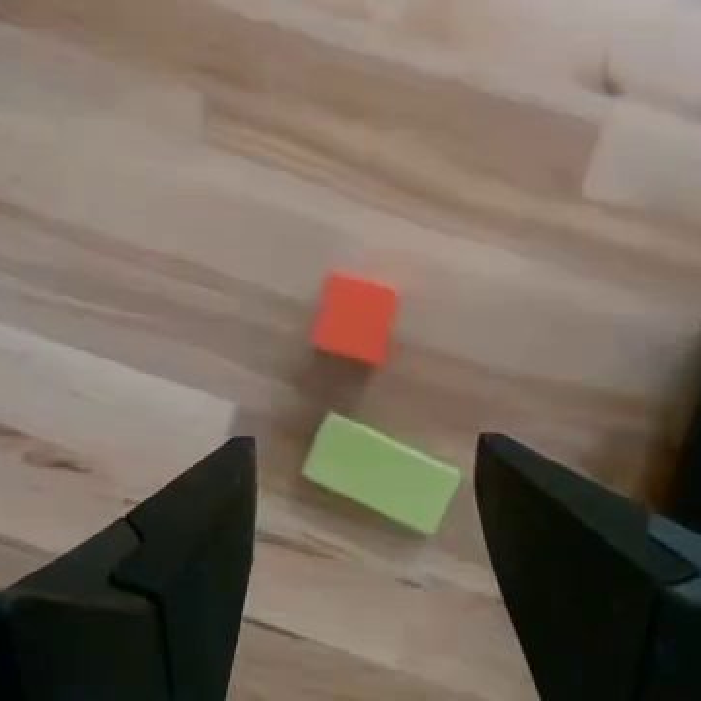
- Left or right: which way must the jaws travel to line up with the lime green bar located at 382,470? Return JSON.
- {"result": "right"}
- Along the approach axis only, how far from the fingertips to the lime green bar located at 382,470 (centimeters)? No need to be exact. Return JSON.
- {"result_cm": 13}
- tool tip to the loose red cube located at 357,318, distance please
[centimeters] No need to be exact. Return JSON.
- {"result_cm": 14}
